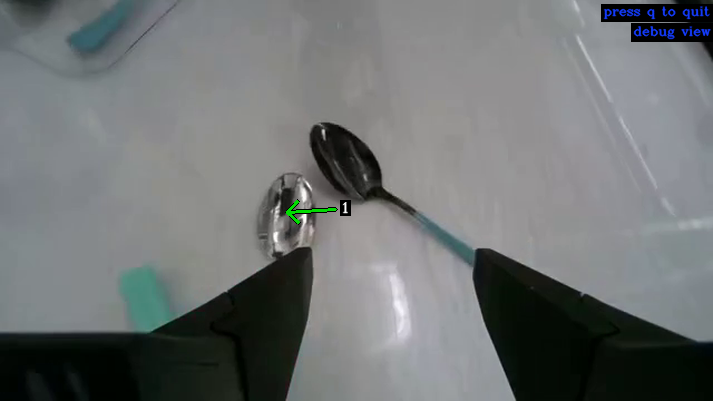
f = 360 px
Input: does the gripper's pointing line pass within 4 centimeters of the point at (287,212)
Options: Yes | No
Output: No
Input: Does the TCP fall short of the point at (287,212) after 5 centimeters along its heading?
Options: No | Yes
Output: Yes
